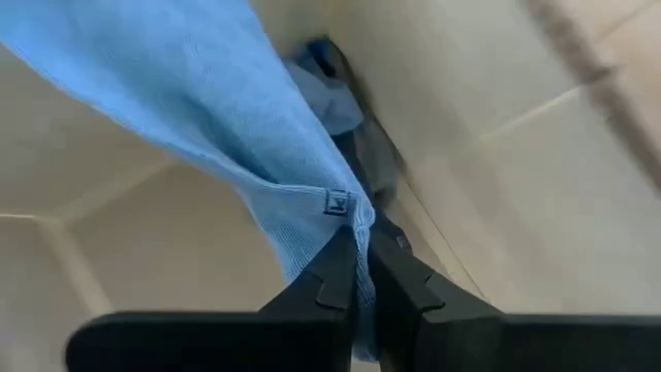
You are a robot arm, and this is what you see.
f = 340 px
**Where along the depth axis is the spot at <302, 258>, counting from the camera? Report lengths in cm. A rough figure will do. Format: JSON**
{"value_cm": 10}

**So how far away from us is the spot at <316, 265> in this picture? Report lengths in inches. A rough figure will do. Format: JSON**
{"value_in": 3}

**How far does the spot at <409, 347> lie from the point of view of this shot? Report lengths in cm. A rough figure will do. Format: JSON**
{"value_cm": 7}

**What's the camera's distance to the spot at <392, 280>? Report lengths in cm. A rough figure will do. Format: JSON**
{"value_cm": 7}

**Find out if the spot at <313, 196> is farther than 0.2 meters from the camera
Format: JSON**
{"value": false}

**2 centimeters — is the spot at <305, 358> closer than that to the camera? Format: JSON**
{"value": false}

